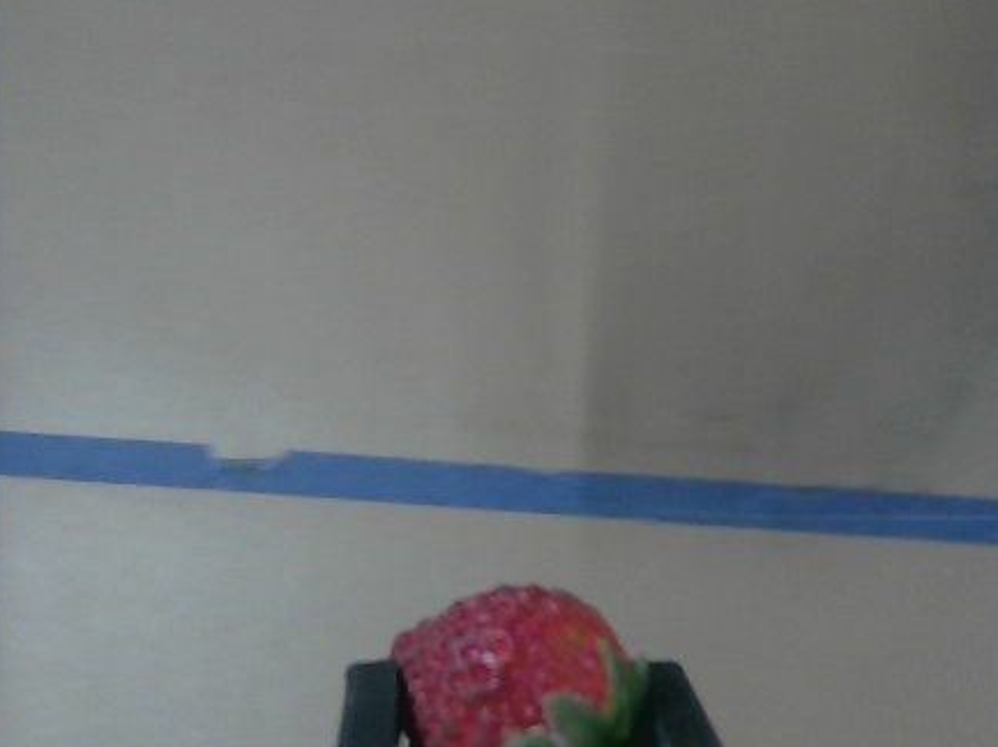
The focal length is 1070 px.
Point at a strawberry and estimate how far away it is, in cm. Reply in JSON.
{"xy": [526, 688], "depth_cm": 13.4}
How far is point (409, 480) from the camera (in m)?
0.228
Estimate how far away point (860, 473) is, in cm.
22.3
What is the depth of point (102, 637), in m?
0.237
